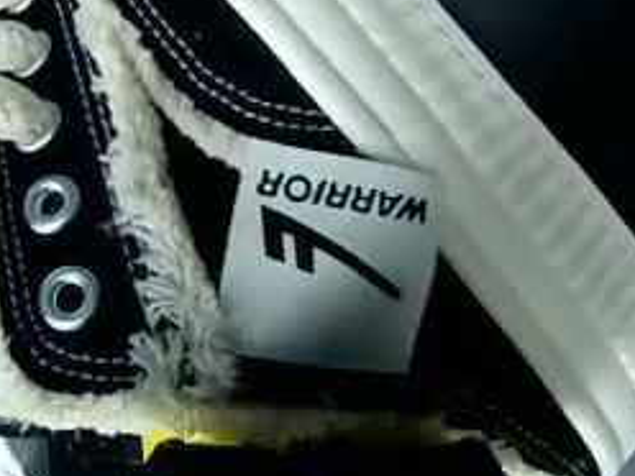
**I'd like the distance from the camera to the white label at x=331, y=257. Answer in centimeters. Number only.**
8.1

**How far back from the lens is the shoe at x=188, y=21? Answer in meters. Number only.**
0.094

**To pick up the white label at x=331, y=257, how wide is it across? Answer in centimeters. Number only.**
3.1

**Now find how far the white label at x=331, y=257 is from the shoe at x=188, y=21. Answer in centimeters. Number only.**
5.0

